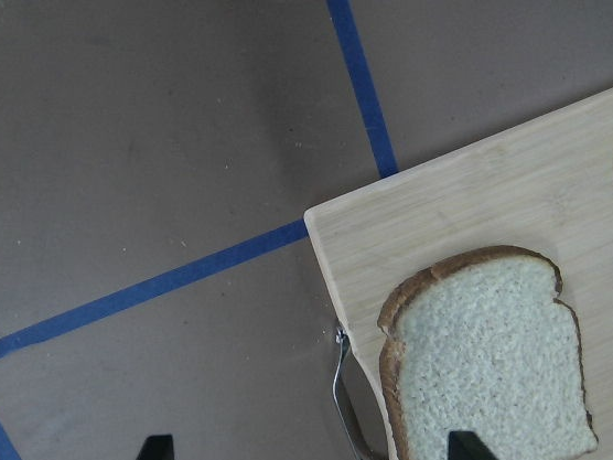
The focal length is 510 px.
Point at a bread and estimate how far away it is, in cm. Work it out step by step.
Pixel: (482, 352)
Opposite edges: (385, 398), (580, 349)
Apparent size = √((580 - 385)² + (398 - 349)²) = 201 px
Actual size ≈ 10.6 cm
Depth = focal length · actual size / apparent size = 510 · 10.6 / 201 = 26.9 cm
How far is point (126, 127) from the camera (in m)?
0.23
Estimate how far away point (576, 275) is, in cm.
27.1
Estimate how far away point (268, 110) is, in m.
0.24
